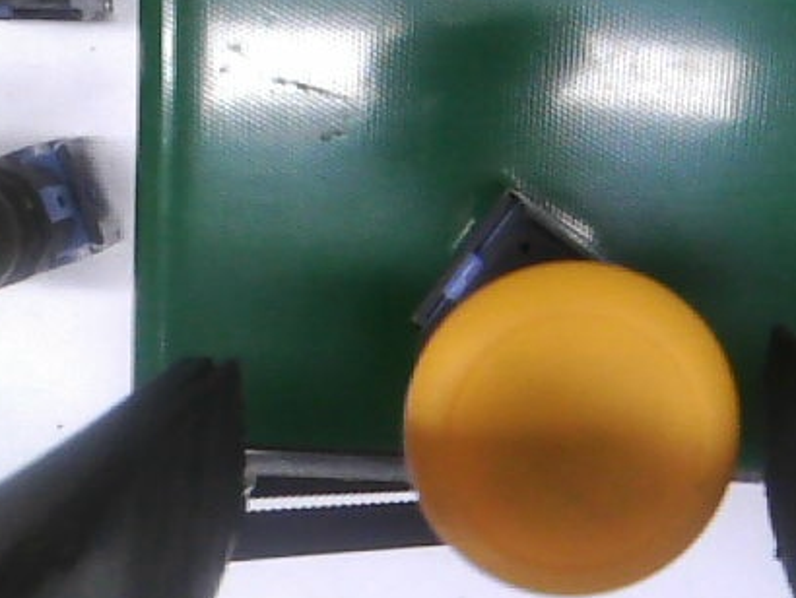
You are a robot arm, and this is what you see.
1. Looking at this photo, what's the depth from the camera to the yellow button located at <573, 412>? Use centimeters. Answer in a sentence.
The camera is separated from the yellow button located at <573, 412> by 11.0 centimeters.
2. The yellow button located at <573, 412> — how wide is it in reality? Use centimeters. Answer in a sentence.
In reality, the yellow button located at <573, 412> is 4.0 centimeters wide.
